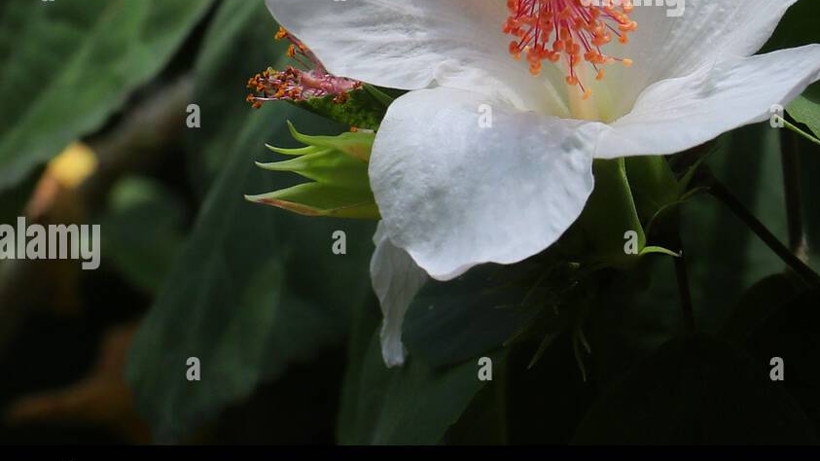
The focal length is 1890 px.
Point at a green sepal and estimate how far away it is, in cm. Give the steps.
Position in the image: (325, 176)
Endpoints: (245, 196), (368, 173)
Apparent size = √((368 - 245)² + (196 - 173)²) = 125 px
Physical size ≈ 2.3 cm
Depth = focal length · physical size / apparent size = 1890 · 2.3 / 125 = 34.8 cm
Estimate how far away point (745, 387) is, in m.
0.365
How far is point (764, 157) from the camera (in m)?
0.451
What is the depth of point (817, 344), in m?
0.379
